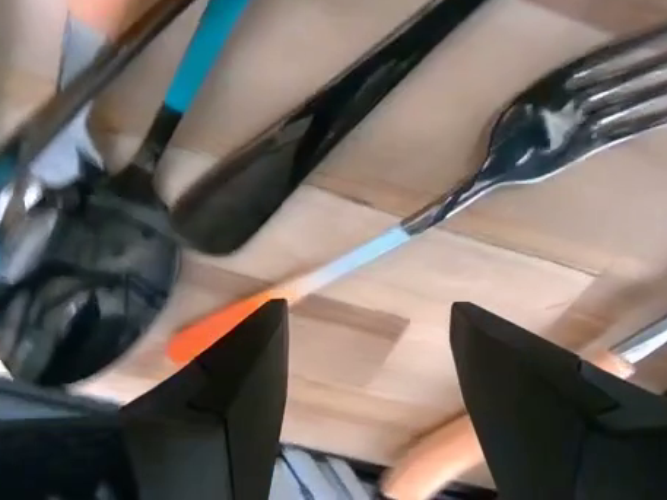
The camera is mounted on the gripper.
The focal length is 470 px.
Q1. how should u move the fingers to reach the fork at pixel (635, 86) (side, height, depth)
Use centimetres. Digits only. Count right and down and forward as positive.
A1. (+4.6, -5.1, -0.2)

